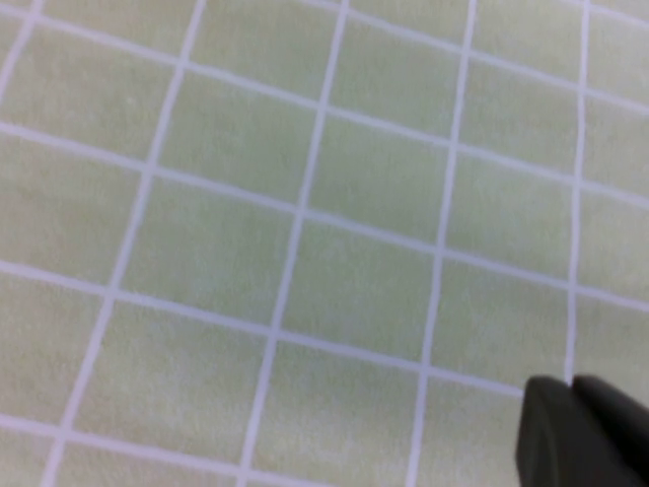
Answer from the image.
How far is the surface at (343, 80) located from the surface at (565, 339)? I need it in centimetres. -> That's roughly 11.7 cm.
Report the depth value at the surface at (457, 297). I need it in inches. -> The camera is 8.1 in from the surface at (457, 297).
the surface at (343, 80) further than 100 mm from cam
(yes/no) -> yes
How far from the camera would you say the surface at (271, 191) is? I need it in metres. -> Somewhere near 0.200 m.
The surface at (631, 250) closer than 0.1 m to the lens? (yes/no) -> no
